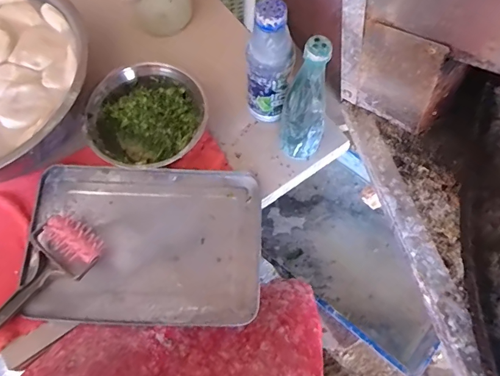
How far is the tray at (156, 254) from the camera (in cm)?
59.9
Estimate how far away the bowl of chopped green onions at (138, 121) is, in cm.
65.3
